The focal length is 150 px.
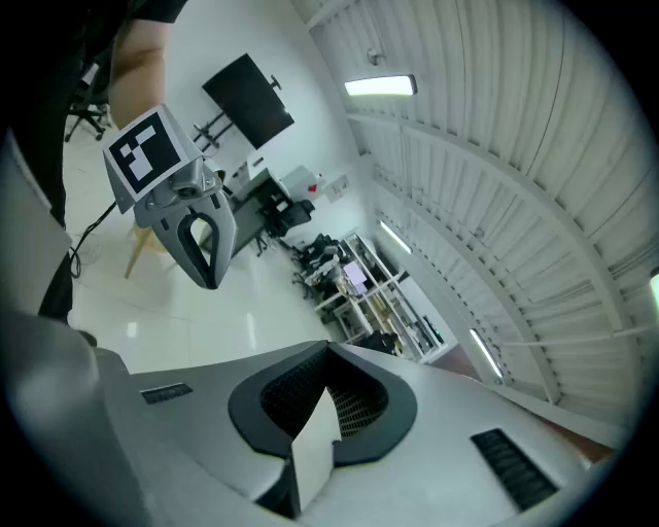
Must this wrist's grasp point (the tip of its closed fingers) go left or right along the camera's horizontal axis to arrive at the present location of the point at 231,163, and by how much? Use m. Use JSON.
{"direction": "left", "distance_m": 2.104}

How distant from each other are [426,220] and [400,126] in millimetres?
2474

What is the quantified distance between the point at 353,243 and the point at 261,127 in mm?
4712

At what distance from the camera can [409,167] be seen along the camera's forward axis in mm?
3227

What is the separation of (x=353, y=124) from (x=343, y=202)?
2.377 metres

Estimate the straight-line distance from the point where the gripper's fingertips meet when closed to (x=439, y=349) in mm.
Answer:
6633

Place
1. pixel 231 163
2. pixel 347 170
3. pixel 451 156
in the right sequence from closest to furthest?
pixel 451 156
pixel 231 163
pixel 347 170

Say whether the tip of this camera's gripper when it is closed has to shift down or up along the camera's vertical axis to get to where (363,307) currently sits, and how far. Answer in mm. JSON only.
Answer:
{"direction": "down", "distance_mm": 1283}

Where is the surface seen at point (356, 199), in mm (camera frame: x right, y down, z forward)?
(1226, -2194, 5049)

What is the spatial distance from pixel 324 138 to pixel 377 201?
9.868 feet

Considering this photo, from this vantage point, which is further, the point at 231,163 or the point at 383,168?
the point at 383,168

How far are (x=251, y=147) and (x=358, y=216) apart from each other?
416.8 centimetres

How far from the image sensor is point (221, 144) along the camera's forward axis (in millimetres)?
2605

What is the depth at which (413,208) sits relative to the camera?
3.979m

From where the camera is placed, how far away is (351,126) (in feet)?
11.004

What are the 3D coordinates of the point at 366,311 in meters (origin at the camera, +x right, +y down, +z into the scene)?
(1.344, 1.459, 4.434)

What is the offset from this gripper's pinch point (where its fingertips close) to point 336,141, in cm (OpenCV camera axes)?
(41.4, -332.9, 345.2)

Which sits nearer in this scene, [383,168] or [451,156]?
[451,156]

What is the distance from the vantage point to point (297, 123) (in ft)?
9.598

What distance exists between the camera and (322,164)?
3.916 m

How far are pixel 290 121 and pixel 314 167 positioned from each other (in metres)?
1.545

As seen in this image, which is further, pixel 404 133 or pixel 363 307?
pixel 363 307

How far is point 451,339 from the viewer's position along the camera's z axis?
14.425 feet

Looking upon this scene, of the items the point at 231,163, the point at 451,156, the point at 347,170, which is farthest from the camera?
the point at 347,170

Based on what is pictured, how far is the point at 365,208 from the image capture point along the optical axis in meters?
5.474

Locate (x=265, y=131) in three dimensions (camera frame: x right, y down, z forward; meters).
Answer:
(-1.089, -2.567, 2.394)

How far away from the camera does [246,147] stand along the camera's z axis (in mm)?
2889
